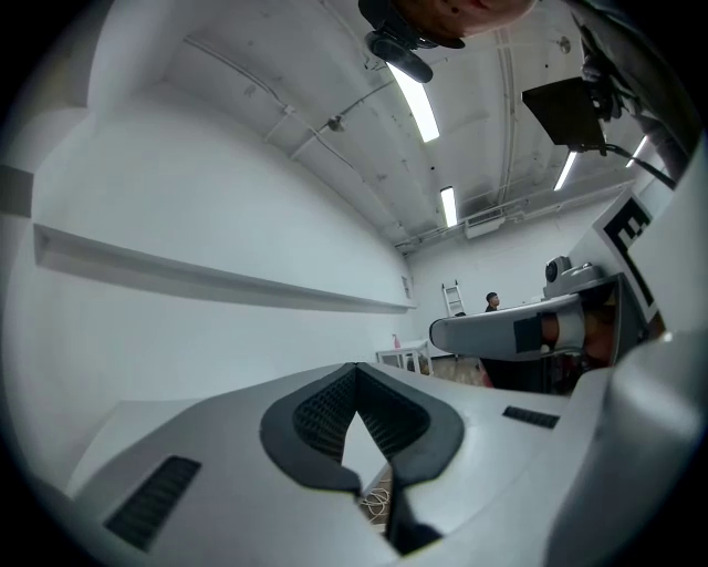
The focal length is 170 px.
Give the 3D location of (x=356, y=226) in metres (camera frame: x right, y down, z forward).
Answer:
(0.038, -0.928, 2.632)

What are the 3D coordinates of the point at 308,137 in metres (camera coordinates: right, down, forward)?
(-0.522, -1.643, 1.491)

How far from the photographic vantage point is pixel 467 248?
396.3 centimetres

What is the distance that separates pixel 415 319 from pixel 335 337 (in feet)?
10.88

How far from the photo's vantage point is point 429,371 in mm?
2511

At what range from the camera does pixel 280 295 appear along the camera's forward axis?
134.9 centimetres

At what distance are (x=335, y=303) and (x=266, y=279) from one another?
962mm

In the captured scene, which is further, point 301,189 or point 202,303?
point 301,189

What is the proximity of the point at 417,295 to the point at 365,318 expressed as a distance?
2.71 meters

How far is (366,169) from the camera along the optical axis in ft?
7.38

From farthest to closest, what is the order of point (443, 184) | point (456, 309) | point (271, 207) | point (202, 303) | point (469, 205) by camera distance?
point (456, 309) > point (469, 205) > point (443, 184) > point (271, 207) > point (202, 303)

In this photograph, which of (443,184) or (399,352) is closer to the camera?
(399,352)

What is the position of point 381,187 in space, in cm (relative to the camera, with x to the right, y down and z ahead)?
(45.9, -165.0, 262.2)

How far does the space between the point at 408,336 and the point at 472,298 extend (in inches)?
77.30

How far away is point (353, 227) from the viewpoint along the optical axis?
2518mm

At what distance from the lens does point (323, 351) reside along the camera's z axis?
1563mm

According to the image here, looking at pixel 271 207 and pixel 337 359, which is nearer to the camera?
pixel 271 207

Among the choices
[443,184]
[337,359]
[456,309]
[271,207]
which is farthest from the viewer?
[456,309]

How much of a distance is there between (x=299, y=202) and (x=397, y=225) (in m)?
2.17

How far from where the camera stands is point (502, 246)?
3.46 meters

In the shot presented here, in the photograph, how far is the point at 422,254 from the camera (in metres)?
4.63

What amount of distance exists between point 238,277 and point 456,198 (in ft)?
13.42

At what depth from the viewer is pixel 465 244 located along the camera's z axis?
4006mm
